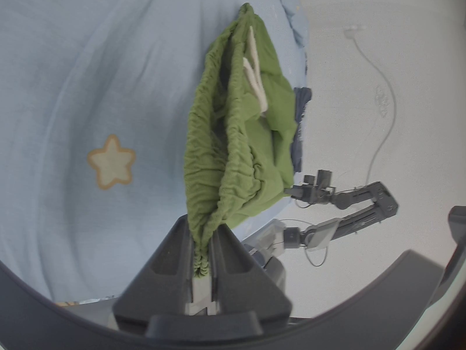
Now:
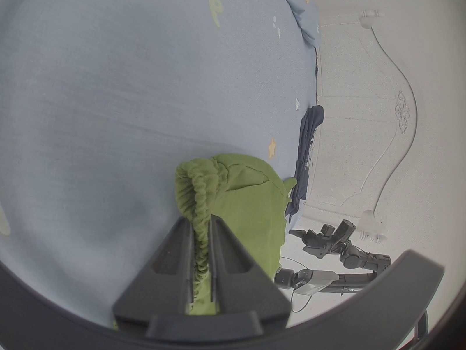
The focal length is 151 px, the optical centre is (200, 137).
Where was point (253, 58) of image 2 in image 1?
[262, 12]
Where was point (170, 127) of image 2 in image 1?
[237, 3]
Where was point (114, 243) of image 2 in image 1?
[219, 15]
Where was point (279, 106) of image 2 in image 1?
[277, 51]
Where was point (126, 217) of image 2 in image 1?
[224, 12]
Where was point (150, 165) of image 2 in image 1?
[232, 6]
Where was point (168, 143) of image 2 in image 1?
[237, 6]
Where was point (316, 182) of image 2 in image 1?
[309, 162]
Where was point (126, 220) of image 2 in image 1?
[224, 13]
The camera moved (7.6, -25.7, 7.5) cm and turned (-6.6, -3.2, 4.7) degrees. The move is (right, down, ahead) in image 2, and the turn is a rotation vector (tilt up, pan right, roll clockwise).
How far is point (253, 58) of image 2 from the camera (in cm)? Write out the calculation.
In image 1: (262, 12)
Lens distortion: too large to triangulate
Depth ≈ 17.5 cm
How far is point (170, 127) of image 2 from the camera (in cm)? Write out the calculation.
In image 1: (237, 3)
Lens distortion: too large to triangulate
Depth ≈ 10.1 cm
